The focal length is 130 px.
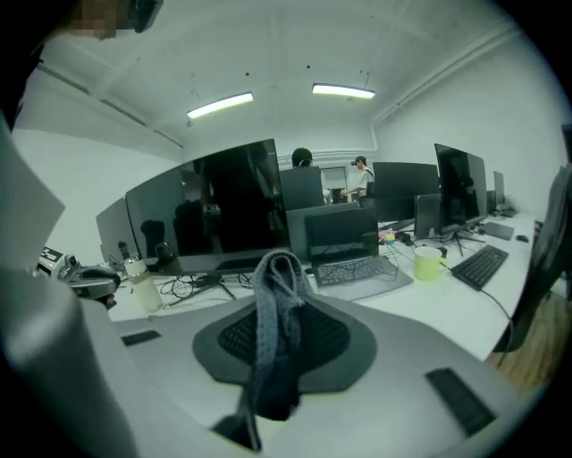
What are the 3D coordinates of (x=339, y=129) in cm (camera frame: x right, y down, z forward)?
(135.8, -248.7, 281.8)

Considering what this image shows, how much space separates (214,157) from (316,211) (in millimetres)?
392

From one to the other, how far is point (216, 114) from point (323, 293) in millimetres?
4024

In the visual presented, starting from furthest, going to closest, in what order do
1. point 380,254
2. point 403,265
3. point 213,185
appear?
point 380,254 > point 403,265 > point 213,185

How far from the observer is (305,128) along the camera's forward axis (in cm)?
279.6

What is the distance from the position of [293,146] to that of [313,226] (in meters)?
3.08

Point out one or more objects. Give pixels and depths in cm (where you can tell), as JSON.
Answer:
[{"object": "laptop", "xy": [353, 260], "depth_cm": 49.0}, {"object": "yellow-green mug", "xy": [429, 262]}]

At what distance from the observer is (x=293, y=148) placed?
2927 mm

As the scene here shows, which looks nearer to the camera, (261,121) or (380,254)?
(380,254)

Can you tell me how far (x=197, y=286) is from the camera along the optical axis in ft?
1.51

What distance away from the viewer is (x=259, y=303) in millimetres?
83

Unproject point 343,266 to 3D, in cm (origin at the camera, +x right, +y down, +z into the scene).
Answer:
(22.0, 14.7, 47.3)

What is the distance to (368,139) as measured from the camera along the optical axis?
2.87 meters

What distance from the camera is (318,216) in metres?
0.51

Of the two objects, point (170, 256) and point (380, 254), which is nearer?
point (170, 256)

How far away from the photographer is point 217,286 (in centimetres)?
47.3

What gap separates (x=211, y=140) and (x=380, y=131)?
4.41 metres

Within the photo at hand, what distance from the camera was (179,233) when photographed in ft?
1.18
